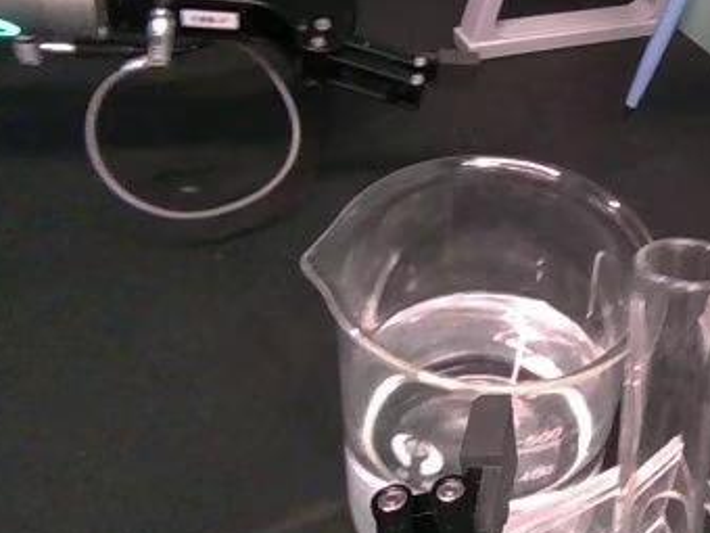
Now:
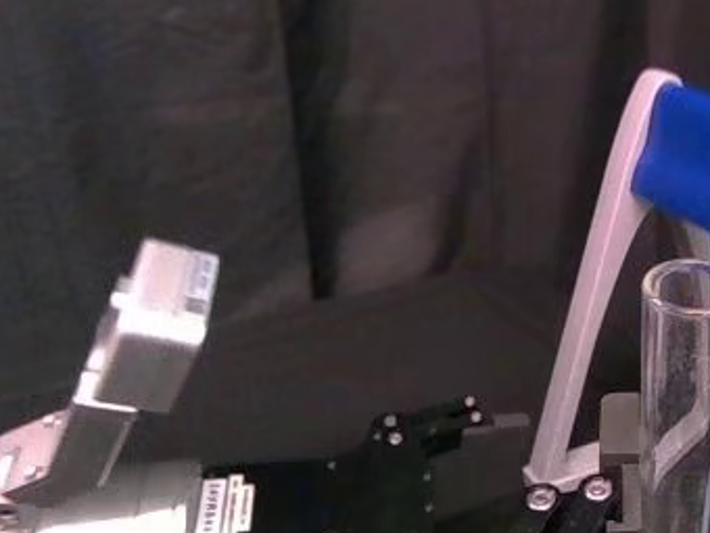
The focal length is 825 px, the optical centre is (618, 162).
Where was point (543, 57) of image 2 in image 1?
out of view
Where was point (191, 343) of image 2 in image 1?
out of view
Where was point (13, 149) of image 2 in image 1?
out of view
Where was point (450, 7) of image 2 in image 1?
out of view
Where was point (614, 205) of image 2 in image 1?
out of view
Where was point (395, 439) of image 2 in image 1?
out of view
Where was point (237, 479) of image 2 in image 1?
out of view
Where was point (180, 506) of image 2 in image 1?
out of view
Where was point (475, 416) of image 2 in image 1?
out of view
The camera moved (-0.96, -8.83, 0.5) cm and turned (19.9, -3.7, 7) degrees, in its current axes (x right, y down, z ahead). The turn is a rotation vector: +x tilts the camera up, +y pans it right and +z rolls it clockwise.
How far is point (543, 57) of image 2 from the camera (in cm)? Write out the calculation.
Same point in image 1: out of view, so can't triangulate
Depth ≈ 81.6 cm
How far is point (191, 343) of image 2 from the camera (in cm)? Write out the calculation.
Same point in image 1: out of view, so can't triangulate
Depth ≈ 25.3 cm
